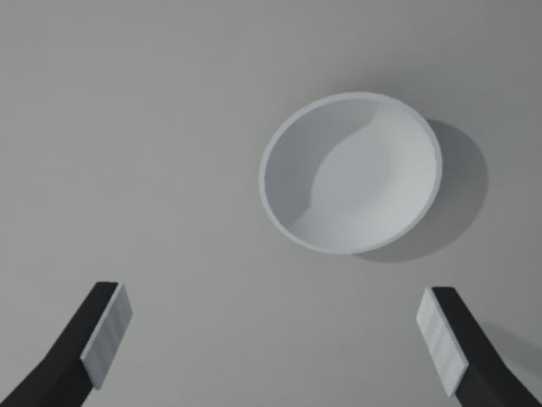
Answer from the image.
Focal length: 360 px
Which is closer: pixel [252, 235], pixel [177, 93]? pixel [177, 93]
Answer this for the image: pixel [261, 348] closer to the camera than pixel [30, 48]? no
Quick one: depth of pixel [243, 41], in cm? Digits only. 17.1
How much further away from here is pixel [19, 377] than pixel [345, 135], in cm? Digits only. 13.5
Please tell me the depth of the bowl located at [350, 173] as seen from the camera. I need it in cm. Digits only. 20.0
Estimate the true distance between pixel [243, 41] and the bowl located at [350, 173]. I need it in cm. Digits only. 8.9
